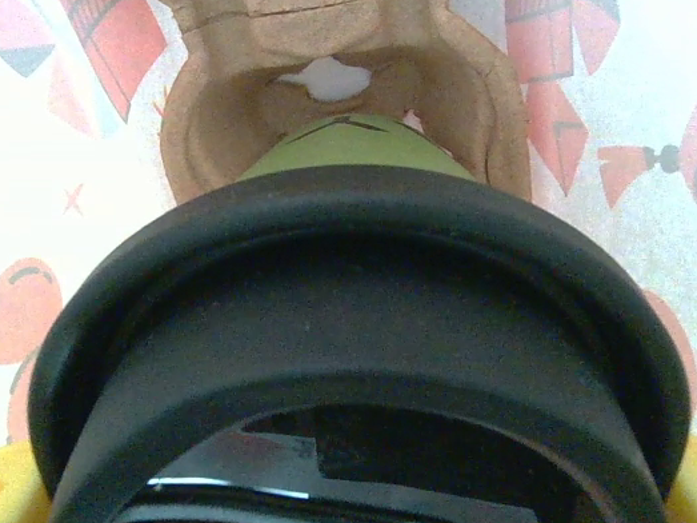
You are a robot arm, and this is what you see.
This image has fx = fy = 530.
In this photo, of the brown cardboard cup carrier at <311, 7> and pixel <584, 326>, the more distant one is the brown cardboard cup carrier at <311, 7>.
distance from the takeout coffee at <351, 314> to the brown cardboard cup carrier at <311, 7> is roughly 4 inches
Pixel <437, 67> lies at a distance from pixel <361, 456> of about 5 inches.
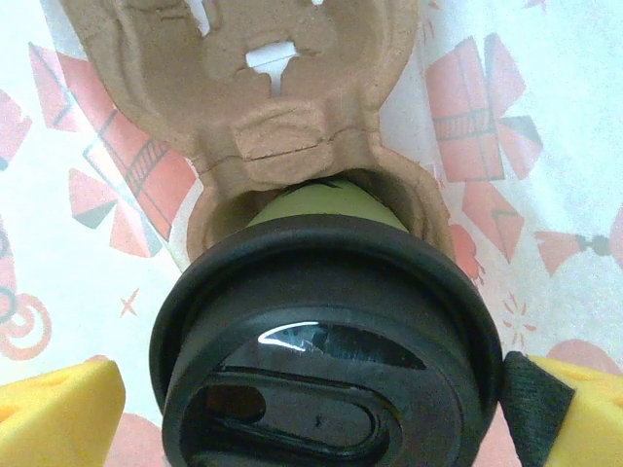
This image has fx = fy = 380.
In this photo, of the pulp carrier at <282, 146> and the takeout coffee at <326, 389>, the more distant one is the pulp carrier.
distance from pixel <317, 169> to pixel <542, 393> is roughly 4 inches
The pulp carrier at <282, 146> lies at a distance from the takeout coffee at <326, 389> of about 4 inches.
